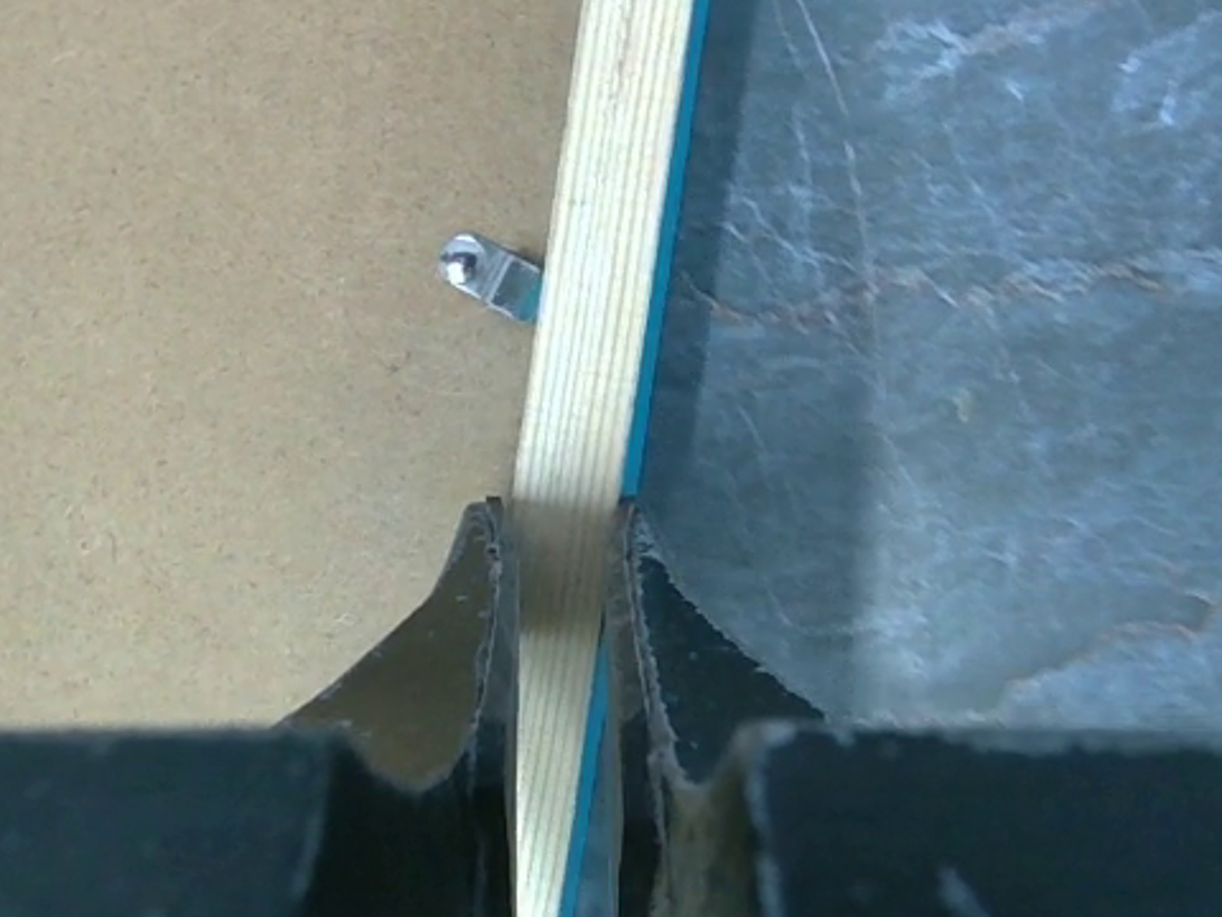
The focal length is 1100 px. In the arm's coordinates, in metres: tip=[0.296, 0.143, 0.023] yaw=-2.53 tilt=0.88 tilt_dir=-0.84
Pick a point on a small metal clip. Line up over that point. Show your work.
Small metal clip: pixel (479, 263)
Where the gripper would land: (585, 518)
Offset right in the picture: about -0.014 m
Offset up in the picture: about 0.037 m
Picture right, in the arm's axes = (cos(yaw), sin(yaw)) = (cos(-2.53), sin(-2.53)) = (-0.819, -0.574)
Picture up, in the arm's axes = (-sin(yaw), cos(yaw)) = (0.574, -0.819)
Move = offset right * picture right + offset up * picture up = -0.014 * (-0.819, -0.574) + 0.037 * (0.574, -0.819) = (0.033, -0.022) m
Target = tip + move = (0.296, 0.143) + (0.033, -0.022) = (0.329, 0.121) m
Length of the move = sqrt(0.033^2 + (-0.022)^2) = 0.040 m
Already lined up (within 0.02 m)? 0.040 >= 0.02, so no
